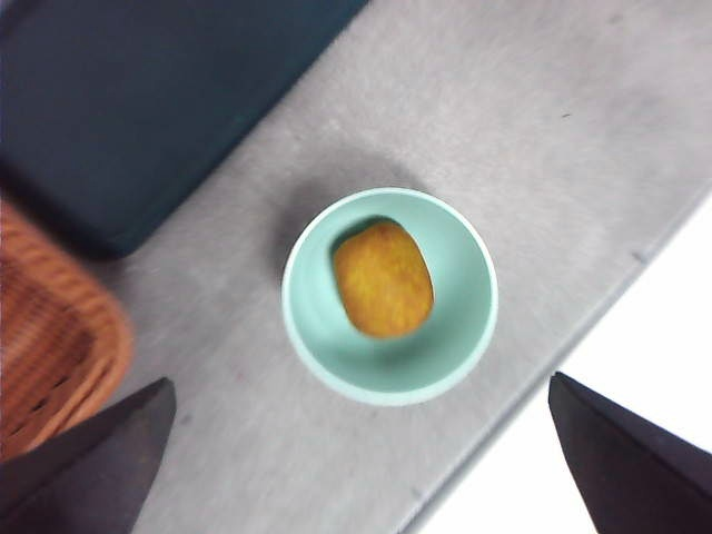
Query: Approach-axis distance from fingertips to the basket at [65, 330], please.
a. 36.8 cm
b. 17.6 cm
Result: b
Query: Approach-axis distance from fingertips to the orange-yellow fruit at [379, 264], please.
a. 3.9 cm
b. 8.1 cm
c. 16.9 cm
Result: c
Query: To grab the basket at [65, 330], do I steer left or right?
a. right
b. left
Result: b
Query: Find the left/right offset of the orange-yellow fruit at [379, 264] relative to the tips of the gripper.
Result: 0.8 cm right
